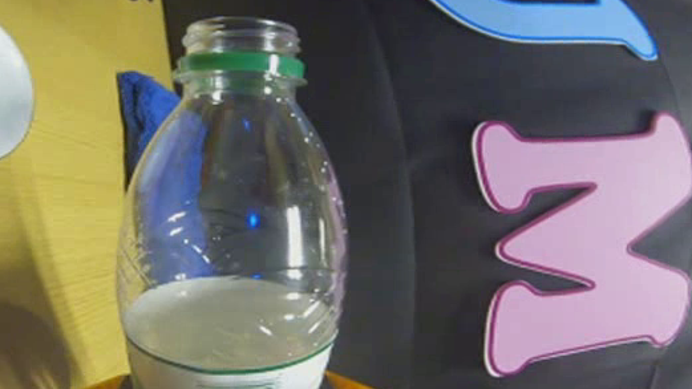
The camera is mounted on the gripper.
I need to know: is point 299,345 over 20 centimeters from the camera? no
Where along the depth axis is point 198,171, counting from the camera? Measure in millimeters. Point 198,171 sits about 93 millimeters away.
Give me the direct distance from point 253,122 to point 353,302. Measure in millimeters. ~421 millimeters
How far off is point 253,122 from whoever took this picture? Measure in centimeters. Looks like 10.0 centimeters.
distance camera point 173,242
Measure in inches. That's 3.5 inches.
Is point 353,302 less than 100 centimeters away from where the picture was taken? yes
